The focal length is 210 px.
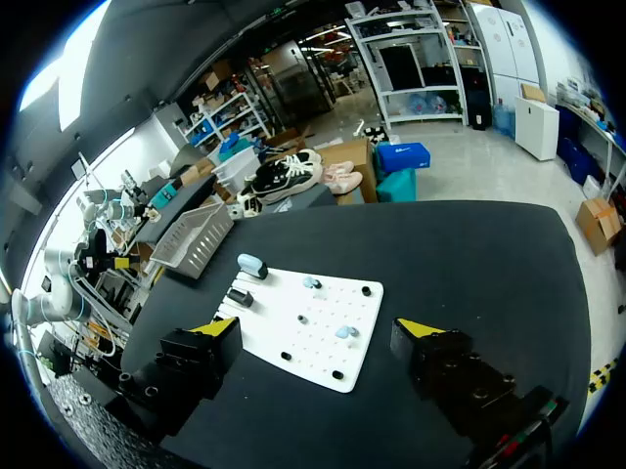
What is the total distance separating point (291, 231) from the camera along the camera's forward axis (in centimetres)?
45.9

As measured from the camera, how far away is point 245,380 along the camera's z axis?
259 mm

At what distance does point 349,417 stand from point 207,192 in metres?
1.600

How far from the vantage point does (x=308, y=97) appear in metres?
3.769

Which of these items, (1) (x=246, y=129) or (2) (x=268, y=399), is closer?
(2) (x=268, y=399)

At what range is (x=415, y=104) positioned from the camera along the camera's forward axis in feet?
7.095

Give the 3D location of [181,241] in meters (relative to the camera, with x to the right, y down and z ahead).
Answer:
(-0.562, -0.014, 0.723)

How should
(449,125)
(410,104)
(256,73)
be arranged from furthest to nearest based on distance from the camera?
(256,73) → (410,104) → (449,125)

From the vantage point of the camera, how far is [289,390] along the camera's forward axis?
229 mm

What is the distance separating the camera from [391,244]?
0.326 m

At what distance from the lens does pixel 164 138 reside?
3477mm

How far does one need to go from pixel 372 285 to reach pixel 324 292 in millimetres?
74

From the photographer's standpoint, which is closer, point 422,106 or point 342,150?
point 342,150

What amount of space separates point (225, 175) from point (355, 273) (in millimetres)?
1726

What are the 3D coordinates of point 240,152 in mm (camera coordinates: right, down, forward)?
(-719, -863, 1693)

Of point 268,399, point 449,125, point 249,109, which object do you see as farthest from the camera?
point 249,109

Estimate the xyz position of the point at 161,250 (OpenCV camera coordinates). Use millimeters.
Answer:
(-614, 21, 648)

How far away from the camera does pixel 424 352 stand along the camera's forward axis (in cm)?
6.4

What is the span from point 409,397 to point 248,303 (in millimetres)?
288

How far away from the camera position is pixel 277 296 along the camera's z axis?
0.340 metres

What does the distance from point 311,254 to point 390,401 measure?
28.1 cm

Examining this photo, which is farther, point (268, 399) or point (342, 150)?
point (342, 150)

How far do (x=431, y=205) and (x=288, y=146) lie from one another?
8.815 ft
